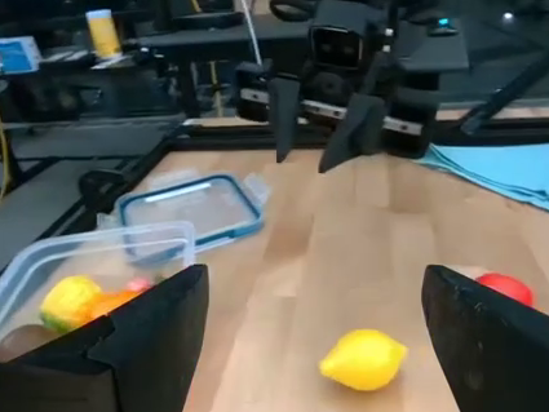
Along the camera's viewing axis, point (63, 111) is 12.1 feet out.
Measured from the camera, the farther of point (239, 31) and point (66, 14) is point (66, 14).
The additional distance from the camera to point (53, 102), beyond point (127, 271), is 10.5 feet.
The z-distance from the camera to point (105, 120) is 12.3 feet.
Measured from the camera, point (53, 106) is 12.1 feet away.
